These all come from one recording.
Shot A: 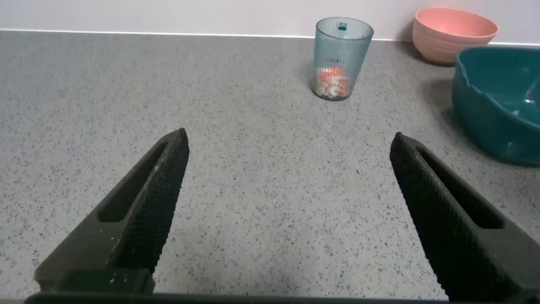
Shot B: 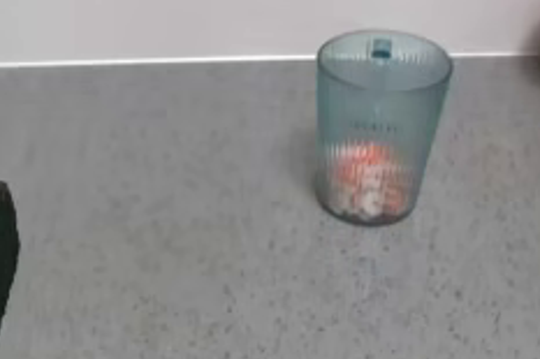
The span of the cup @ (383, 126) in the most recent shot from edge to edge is 7.5 centimetres.
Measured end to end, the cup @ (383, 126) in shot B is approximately 12.9 centimetres.
